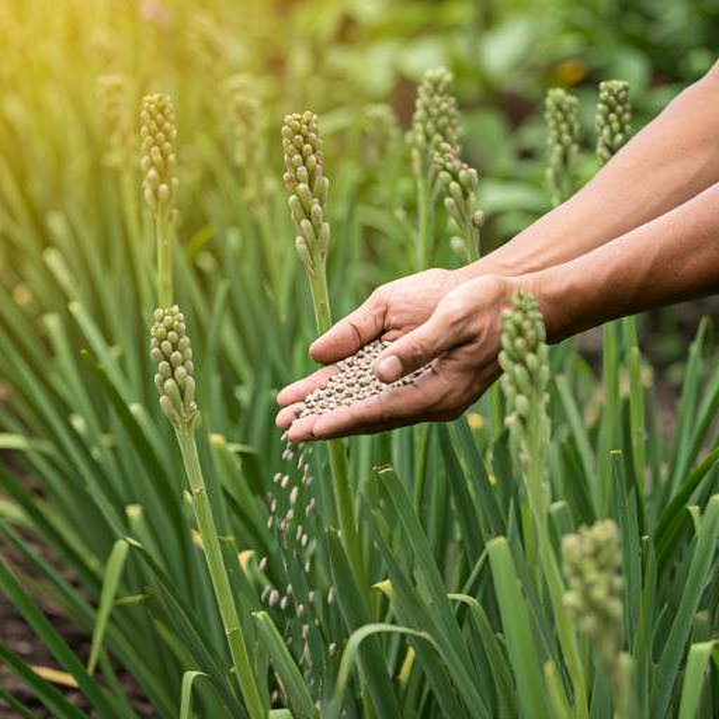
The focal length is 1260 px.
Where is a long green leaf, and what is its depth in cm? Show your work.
Pixel: (107, 598)
Opposite edges: (89, 673), (122, 539)
Size in the image = √((122 - 89)² + (673 - 539)²) = 138 px
Physical size ≈ 9.3 cm
Depth = focal length · physical size / size in the image = 1260 · 9.3 / 138 = 84.9 cm
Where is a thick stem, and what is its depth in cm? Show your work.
Pixel: (339, 444)
Opposite edges: (316, 256), (361, 584)
Size in the image = √((361 - 316)² + (584 - 256)²) = 331 px
Physical size ≈ 20.6 cm
Depth = focal length · physical size / size in the image = 1260 · 20.6 / 331 = 78.4 cm
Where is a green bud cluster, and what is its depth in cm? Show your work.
Pixel: (525, 372)
Opposite edges: (521, 292), (528, 462)
Size in the image = √((528 - 521)² + (462 - 292)²) = 170 px
Physical size ≈ 8.4 cm
Depth = focal length · physical size / size in the image = 1260 · 8.4 / 170 = 62.3 cm
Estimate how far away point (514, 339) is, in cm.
62.2
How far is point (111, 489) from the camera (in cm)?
102.9
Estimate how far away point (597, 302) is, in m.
0.756
